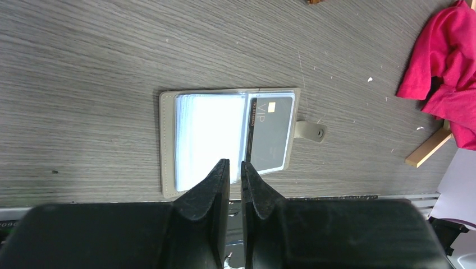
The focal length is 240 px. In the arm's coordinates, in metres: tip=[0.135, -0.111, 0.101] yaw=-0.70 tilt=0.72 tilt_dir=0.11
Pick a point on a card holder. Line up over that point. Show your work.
Card holder: pixel (207, 134)
Going straight down, the gripper lands at: (185, 126)
Error right in the image ≈ 0.022 m
Error up in the image ≈ -0.013 m
Image right, in the arm's axes = (cos(yaw), sin(yaw)) = (cos(-0.70), sin(-0.70)) = (0.765, -0.644)
Image up, in the arm's axes = (-sin(yaw), cos(yaw)) = (0.644, 0.765)
Move = error right × image right + error up × image up = 0.022 × (0.765, -0.644) + (-0.013) × (0.644, 0.765) = (0.008, -0.024) m
Target = tip + move = (0.135, -0.111) + (0.008, -0.024) = (0.143, -0.135) m
Length of the move = √(0.008² + (-0.024)²) = 0.025 m
Already lined up (within 0.02 m)? 0.025 ≥ 0.02, so no
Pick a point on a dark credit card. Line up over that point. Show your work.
Dark credit card: pixel (272, 131)
Going straight down, the gripper lands at: (185, 126)
Error right in the image ≈ 0.099 m
Error up in the image ≈ -0.024 m
Image right, in the arm's axes = (cos(yaw), sin(yaw)) = (cos(-0.70), sin(-0.70)) = (0.765, -0.644)
Image up, in the arm's axes = (-sin(yaw), cos(yaw)) = (0.644, 0.765)
Move = error right × image right + error up × image up = 0.099 × (0.765, -0.644) + (-0.024) × (0.644, 0.765) = (0.060, -0.082) m
Target = tip + move = (0.135, -0.111) + (0.060, -0.082) = (0.195, -0.193) m
Length of the move = √(0.060² + (-0.082)²) = 0.102 m
Already lined up (within 0.02 m)? 0.102 ≥ 0.02, so no
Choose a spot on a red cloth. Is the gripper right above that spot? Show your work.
Red cloth: pixel (443, 73)
Going straight down, the gripper lands at: (185, 126)
Error right in the image ≈ 0.413 m
Error up in the image ≈ 0.026 m
Image right, in the arm's axes = (cos(yaw), sin(yaw)) = (cos(-0.70), sin(-0.70)) = (0.765, -0.644)
Image up, in the arm's axes = (-sin(yaw), cos(yaw)) = (0.644, 0.765)
Move = error right × image right + error up × image up = 0.413 × (0.765, -0.644) + 0.026 × (0.644, 0.765) = (0.333, -0.246) m
Target = tip + move = (0.135, -0.111) + (0.333, -0.246) = (0.468, -0.357) m
Length of the move = √(0.333² + (-0.246)²) = 0.414 m
Lined up (within 0.02 m)? 0.414 ≥ 0.02, so no
